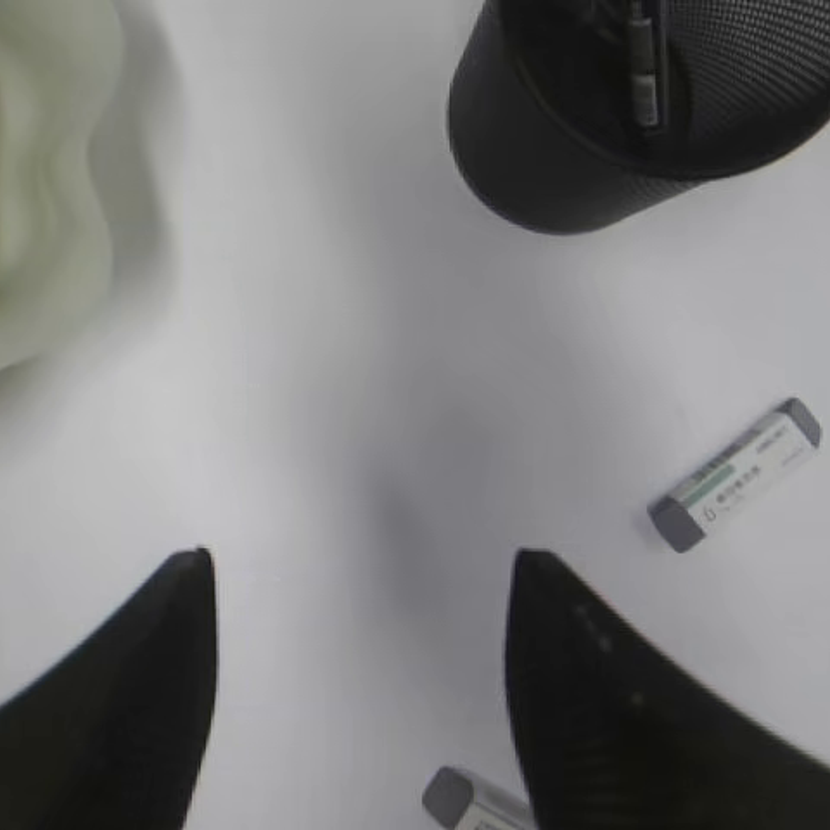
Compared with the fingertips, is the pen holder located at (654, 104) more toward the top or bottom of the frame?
Top.
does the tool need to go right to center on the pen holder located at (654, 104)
Yes.
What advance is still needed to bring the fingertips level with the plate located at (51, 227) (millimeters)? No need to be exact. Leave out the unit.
147
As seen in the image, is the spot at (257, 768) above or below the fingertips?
Below.
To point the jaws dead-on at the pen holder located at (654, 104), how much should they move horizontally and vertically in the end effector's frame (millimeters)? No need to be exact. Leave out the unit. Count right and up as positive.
85, 60
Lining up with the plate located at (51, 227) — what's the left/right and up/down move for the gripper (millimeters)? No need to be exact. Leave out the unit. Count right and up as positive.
-88, 27
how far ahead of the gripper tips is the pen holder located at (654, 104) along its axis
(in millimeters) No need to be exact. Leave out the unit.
156
